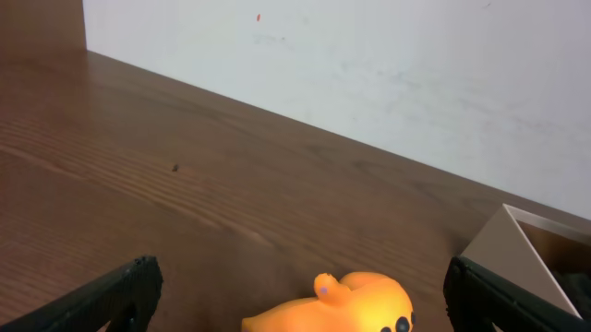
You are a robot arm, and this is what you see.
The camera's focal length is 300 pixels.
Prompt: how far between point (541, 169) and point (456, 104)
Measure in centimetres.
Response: 22 centimetres.

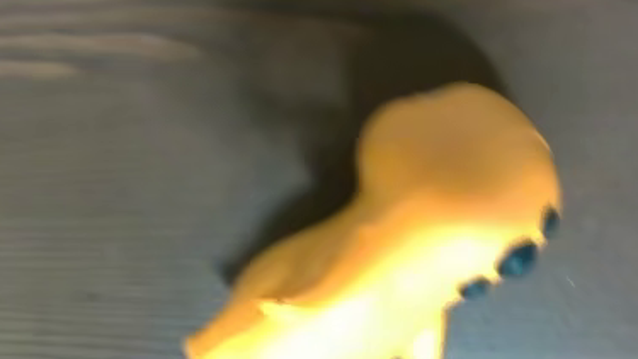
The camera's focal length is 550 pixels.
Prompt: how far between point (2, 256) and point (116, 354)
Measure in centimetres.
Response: 7 centimetres.

